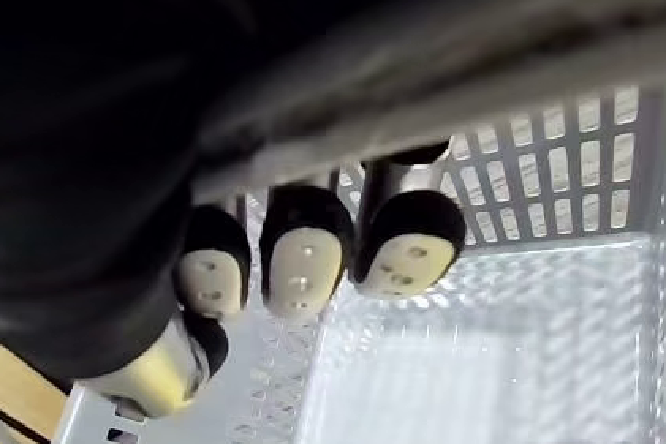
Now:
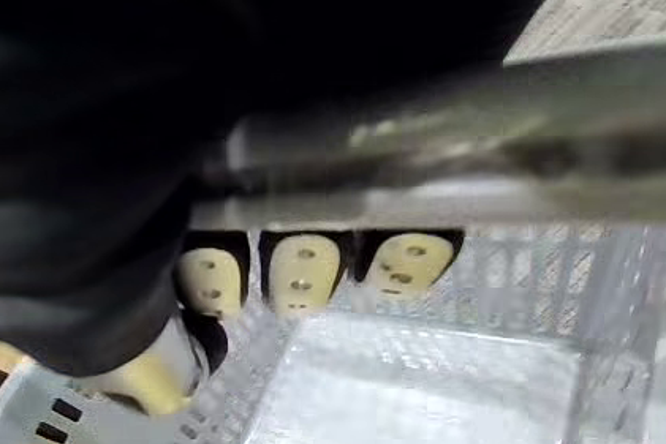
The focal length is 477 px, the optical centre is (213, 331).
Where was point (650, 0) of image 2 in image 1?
out of view
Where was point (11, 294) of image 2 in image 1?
on the gripper
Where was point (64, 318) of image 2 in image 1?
on the gripper
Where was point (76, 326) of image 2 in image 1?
on the gripper
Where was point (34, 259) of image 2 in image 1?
on the gripper
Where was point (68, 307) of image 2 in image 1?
on the gripper
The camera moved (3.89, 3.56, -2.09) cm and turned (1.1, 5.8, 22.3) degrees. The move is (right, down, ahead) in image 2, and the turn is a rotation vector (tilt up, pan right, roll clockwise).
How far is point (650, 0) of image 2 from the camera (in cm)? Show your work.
Same point in image 1: out of view, so can't triangulate
Depth: about 76.4 cm
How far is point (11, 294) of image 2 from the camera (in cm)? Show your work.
Same point in image 1: it moves with the camera, so can't triangulate
Depth: about 6.3 cm
